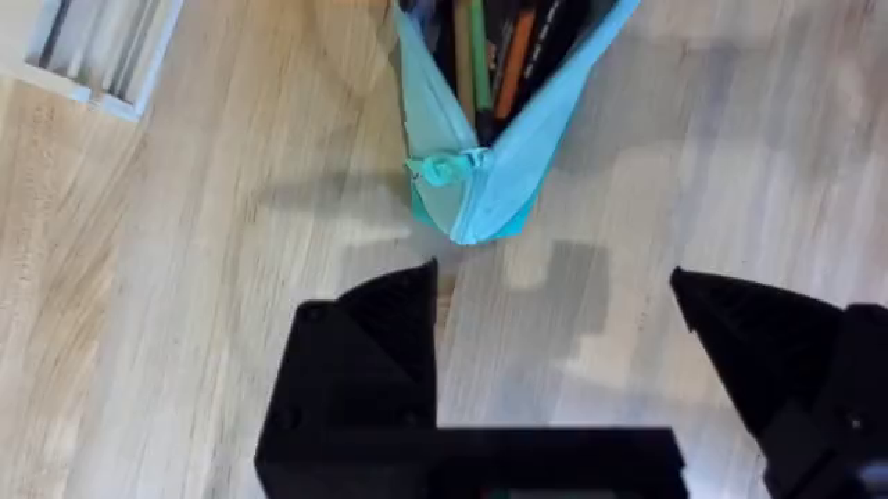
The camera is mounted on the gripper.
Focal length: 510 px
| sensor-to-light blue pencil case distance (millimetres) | 278 |
